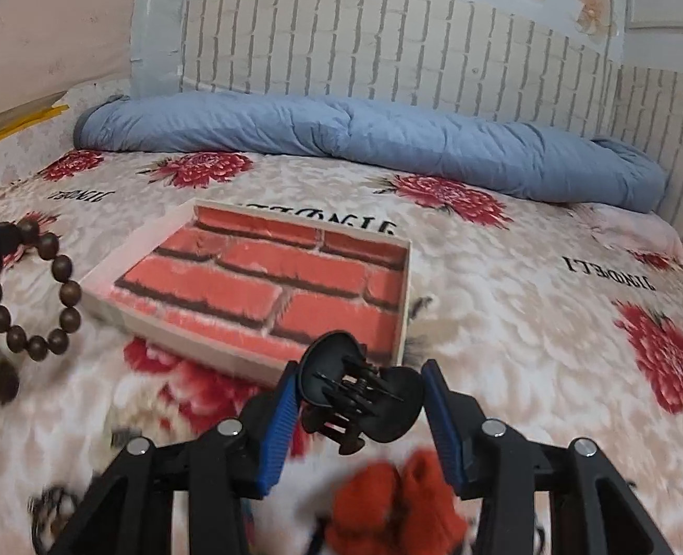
From the camera, how far is the orange-red scrunchie located at 396,520?
About 135 mm.

Which has the larger distance to the camera, the surface at 529,490 or the surface at 609,105?
The surface at 609,105.

Is it the surface at 523,126 or the surface at 558,365 that's closer to the camera?
The surface at 558,365.

how far away is the surface at 372,67 from the camera in this shot
About 991 mm.

